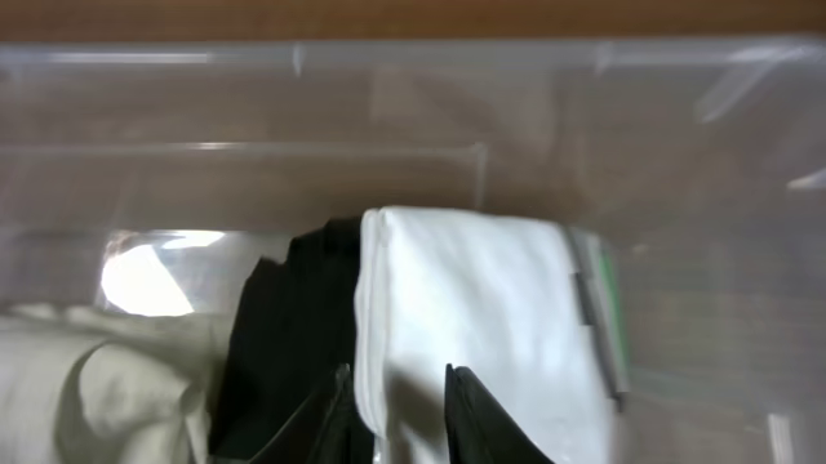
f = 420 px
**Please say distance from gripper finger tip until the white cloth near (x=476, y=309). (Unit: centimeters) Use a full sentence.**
The separation between the fingertips and the white cloth near (x=476, y=309) measures 5.3 cm.

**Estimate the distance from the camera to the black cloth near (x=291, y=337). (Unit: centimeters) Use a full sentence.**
In camera coordinates, the black cloth near (x=291, y=337) has a depth of 16.0 cm.

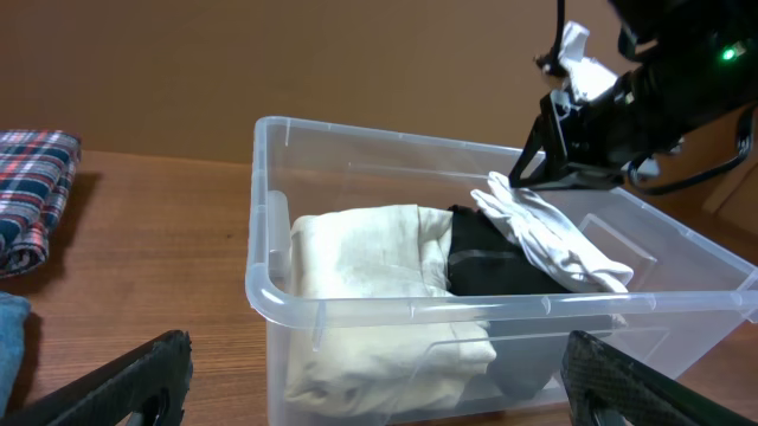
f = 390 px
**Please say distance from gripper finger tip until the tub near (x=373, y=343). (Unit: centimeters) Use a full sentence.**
The separation between the fingertips and the tub near (x=373, y=343) measures 10.4 cm.

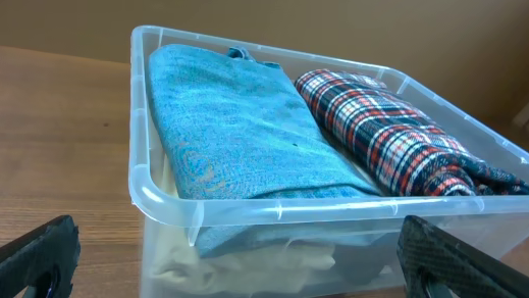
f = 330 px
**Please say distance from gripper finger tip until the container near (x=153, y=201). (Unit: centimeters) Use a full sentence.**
The separation between the fingertips and the container near (x=153, y=201) measures 7.0 cm.

